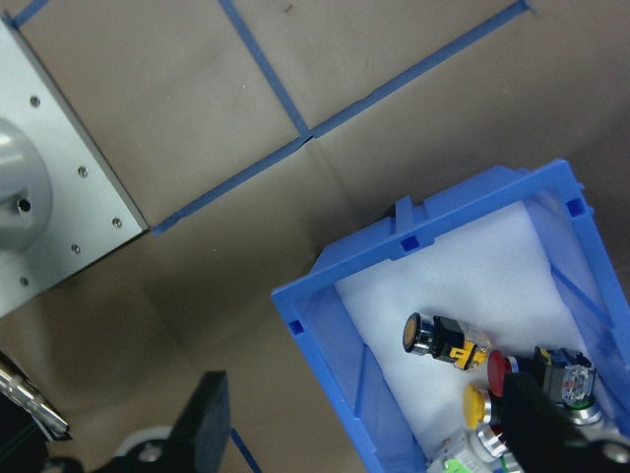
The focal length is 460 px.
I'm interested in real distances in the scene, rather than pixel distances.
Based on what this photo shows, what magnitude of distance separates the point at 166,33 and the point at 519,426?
424 mm

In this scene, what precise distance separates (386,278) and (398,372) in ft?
0.313

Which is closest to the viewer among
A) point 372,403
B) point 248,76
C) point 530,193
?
point 530,193

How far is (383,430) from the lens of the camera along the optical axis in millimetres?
370

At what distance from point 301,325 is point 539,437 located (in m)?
0.220

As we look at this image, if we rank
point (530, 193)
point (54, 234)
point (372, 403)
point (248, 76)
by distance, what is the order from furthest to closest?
1. point (54, 234)
2. point (248, 76)
3. point (372, 403)
4. point (530, 193)

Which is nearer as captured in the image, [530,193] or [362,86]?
[530,193]

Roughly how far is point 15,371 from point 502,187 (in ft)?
1.864

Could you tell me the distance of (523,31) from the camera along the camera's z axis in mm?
366

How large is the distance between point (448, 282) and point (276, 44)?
261 mm

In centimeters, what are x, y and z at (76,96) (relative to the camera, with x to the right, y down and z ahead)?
(-23.9, -13.8, 44.7)

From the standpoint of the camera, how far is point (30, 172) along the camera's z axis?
0.435 metres

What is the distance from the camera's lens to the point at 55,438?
549 millimetres

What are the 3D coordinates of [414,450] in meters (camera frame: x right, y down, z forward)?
(0.090, 0.201, 0.428)

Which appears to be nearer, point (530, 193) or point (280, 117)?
point (530, 193)

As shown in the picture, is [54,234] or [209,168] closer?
[209,168]

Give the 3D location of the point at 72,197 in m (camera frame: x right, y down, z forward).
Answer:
(-0.249, -0.040, 0.460)

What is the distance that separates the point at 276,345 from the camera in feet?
1.556

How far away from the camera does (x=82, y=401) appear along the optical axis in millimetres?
539

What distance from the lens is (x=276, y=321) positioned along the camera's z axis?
46.8 centimetres

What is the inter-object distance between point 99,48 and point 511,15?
0.368 metres

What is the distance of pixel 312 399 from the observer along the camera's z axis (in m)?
0.482

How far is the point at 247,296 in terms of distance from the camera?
1.530ft
